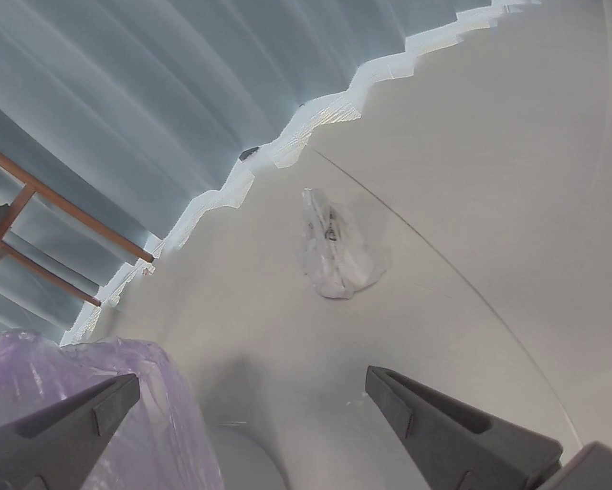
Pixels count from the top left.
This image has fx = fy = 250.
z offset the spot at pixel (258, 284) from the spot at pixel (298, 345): 8.2 cm
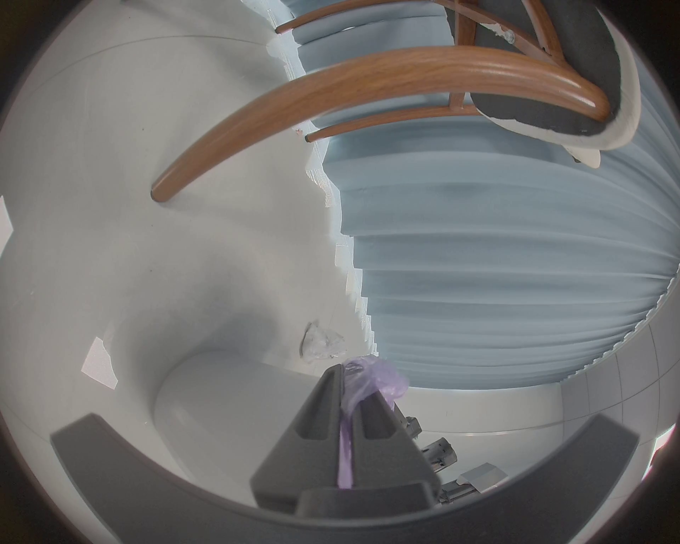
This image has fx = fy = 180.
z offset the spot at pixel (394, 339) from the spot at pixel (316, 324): 70.6 cm
